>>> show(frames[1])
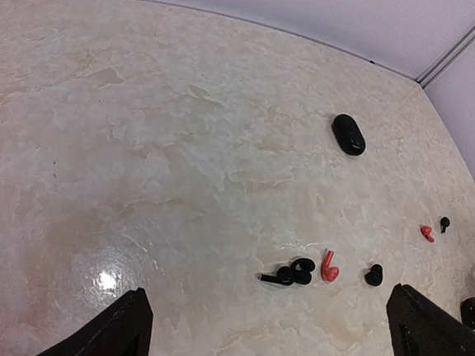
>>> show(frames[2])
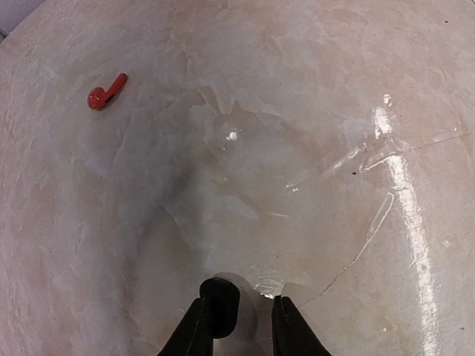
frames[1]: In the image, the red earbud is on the right.
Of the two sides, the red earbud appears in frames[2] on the left.
